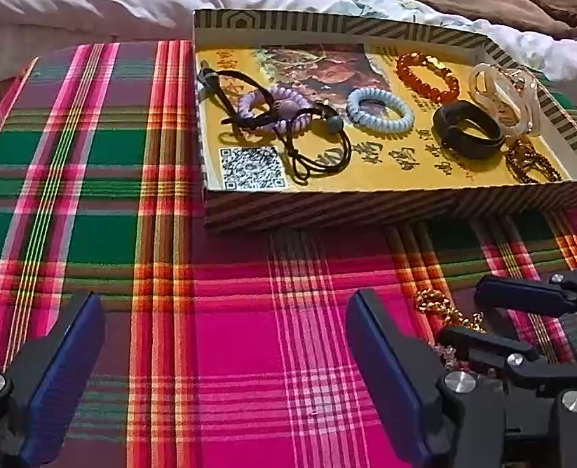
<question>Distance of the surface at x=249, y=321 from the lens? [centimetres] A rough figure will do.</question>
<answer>21</answer>
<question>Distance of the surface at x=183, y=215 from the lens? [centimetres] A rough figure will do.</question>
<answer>24</answer>
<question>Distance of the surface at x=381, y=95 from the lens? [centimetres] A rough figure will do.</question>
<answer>33</answer>
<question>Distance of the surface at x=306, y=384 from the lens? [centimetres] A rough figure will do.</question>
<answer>19</answer>
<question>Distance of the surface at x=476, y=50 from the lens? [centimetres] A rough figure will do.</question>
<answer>43</answer>
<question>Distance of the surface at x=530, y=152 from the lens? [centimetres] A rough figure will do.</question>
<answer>33</answer>
